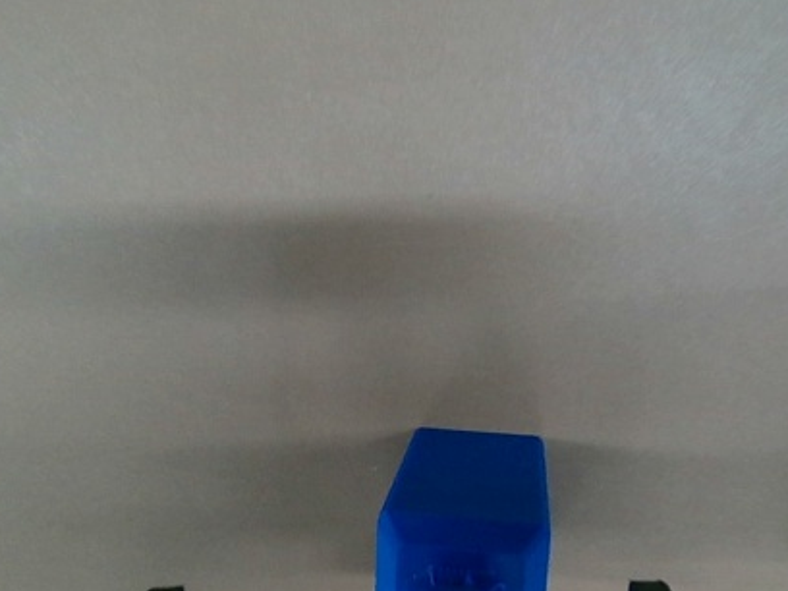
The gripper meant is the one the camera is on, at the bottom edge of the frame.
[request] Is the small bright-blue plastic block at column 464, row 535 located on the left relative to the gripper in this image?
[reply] No.
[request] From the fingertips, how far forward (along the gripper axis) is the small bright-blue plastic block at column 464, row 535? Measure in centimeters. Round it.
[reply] Roughly 3 centimeters.
